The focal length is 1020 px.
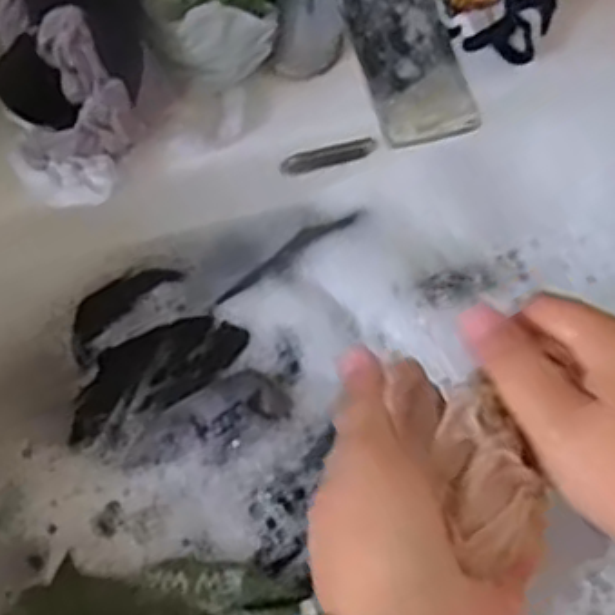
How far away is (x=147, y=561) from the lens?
52.7cm

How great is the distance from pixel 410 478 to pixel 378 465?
0.48 inches

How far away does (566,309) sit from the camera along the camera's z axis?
1.299ft

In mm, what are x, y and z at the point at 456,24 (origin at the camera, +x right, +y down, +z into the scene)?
(82, -157, 572)

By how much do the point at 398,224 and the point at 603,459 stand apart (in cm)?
26.6

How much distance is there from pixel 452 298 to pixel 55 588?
26.7 centimetres

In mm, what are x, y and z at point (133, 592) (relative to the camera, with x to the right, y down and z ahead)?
(-88, 144, 516)

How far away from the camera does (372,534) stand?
34.2cm

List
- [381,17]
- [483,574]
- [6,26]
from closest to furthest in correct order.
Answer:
[483,574]
[381,17]
[6,26]

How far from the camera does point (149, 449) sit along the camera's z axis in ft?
1.79

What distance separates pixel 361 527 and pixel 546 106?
361 mm

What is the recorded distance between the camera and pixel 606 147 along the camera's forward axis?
2.054 ft

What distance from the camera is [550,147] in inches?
24.43

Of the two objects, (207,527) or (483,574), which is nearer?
(483,574)

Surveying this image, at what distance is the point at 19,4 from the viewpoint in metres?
0.49

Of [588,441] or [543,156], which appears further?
[543,156]

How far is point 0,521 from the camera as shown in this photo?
0.52m

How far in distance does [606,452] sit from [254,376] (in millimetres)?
228

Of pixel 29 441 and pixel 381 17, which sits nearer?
pixel 381 17

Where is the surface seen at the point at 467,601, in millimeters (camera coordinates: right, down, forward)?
(53, 97, 348)

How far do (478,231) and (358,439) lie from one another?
27.8cm

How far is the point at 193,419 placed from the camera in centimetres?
54.1

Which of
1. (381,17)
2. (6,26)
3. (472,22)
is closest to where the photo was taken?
(381,17)
